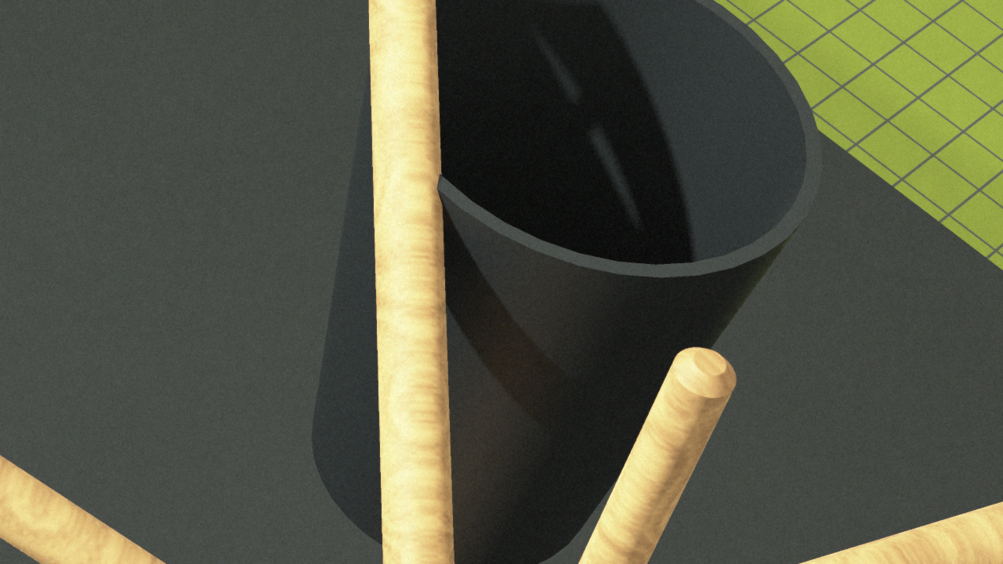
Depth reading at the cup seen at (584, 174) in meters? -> 0.589
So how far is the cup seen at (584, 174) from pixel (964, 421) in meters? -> 0.374
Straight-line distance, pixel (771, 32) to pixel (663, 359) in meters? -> 1.848
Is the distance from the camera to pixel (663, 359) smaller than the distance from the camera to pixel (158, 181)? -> Yep
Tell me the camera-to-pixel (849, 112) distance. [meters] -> 2.317
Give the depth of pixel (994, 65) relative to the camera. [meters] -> 2.408
